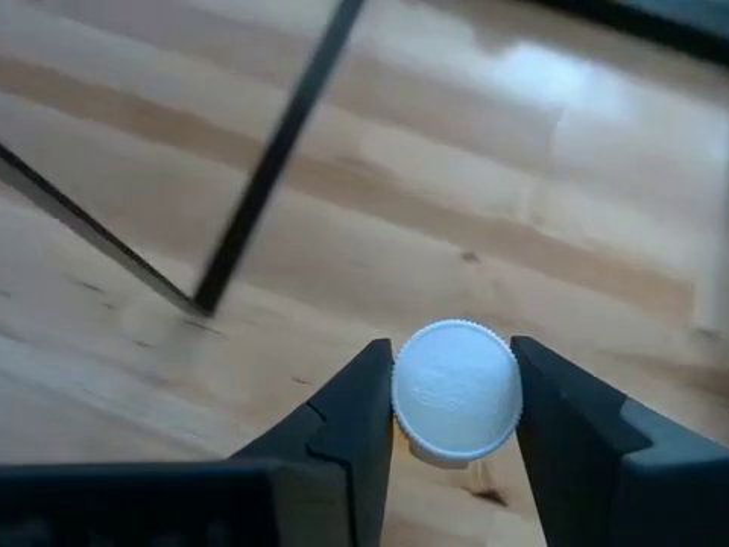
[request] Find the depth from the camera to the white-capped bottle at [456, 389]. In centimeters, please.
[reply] Around 9 cm.
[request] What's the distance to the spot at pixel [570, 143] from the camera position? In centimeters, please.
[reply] Around 23 cm.
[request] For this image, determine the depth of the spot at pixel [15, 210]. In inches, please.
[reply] Around 8 in.
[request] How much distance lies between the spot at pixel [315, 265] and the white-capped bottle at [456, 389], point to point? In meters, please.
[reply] Around 0.11 m.
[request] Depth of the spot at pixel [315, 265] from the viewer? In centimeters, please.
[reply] Around 20 cm.
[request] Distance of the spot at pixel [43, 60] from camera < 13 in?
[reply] Yes.
